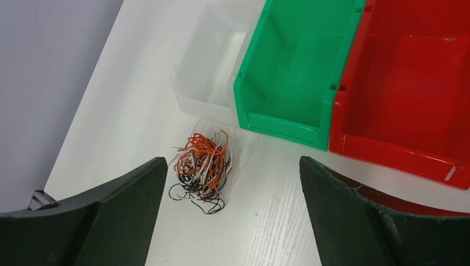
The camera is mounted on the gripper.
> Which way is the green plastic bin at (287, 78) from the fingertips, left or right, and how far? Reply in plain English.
81 millimeters to the right or so.
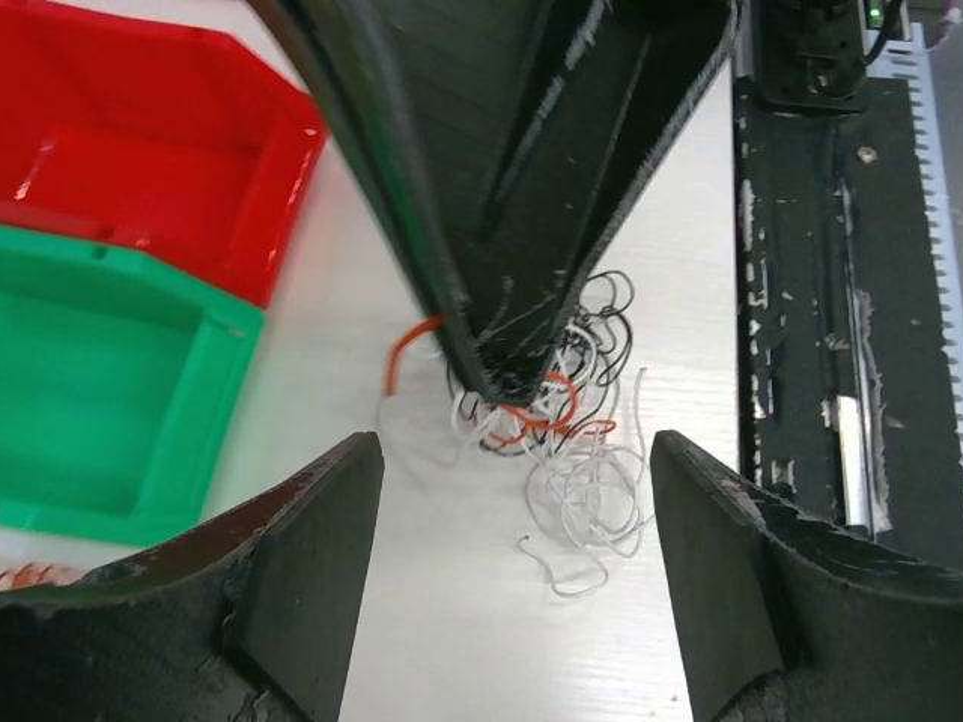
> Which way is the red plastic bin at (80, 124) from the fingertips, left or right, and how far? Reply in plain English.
257 millimeters to the left or so.
